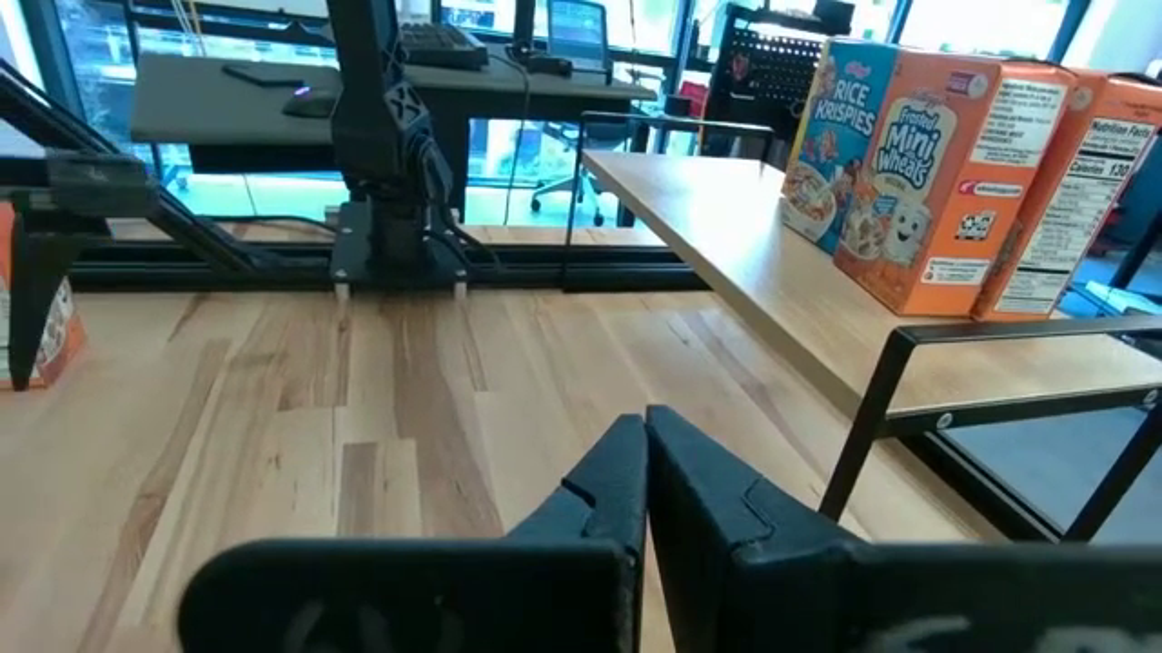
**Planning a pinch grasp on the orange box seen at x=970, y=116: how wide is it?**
About 7.6 cm across.

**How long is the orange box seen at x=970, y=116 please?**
Around 12.1 cm, longest side.

